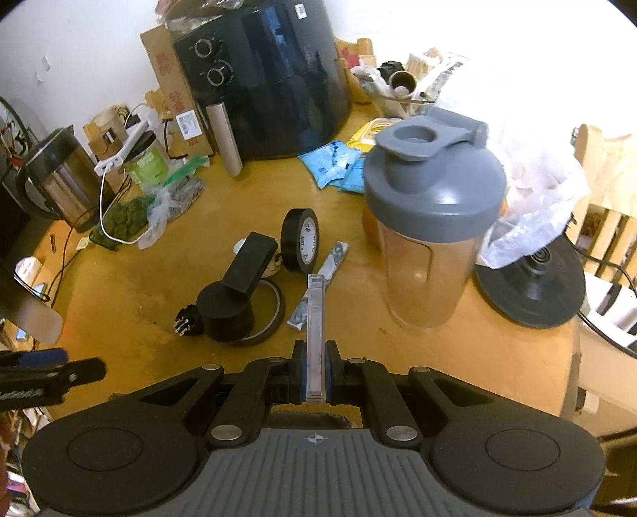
How far does the camera sit from the grey-lidded shaker bottle at (430, 222)? In centimetres, please.
14.5 cm.
I'm trying to figure out if the wooden bench at (120, 254) or the tape roll at (301, 240) is closer to the camera. Which?
The tape roll.
In three-dimensional space, how far apart are the wooden bench at (120, 254) and the air fryer at (271, 79)? In centimetres, please.
40.8 cm.
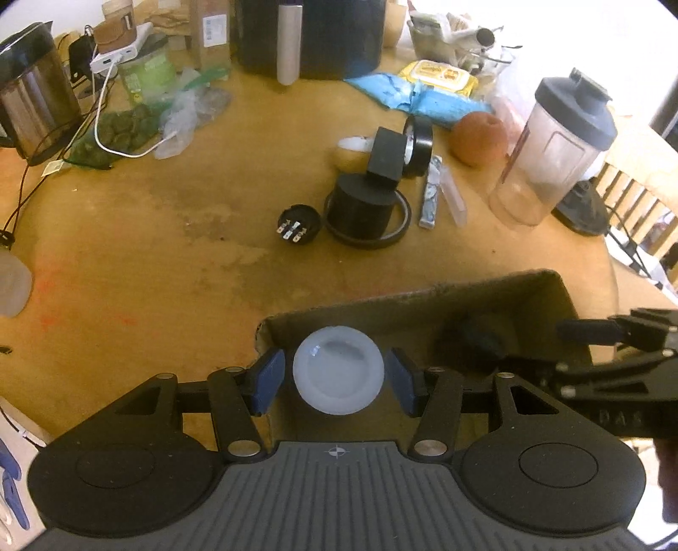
How far does the camera sit from the black puck at (360, 207)? In centimetres, please.
25.4 cm.
I'm trying to figure out if the point at (152, 260) or the white bottle at (339, 375) is closer to the camera. Which?
The white bottle at (339, 375).
In three-dimensional space, how far apart are the black puck at (360, 207) and the white bottle at (339, 375)? In centimetres, please.
13.9 cm.
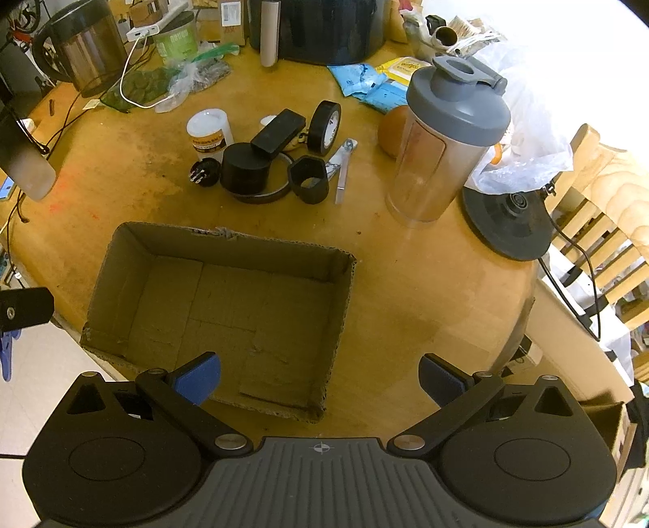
How far does the camera sit from the point at (445, 281)? In centimetres, please.
32.1 cm.
In three-dimensional space, how far apart are the point at (151, 84) and the empty cardboard box at (227, 308)? In centimetres, please.
47.2 cm.
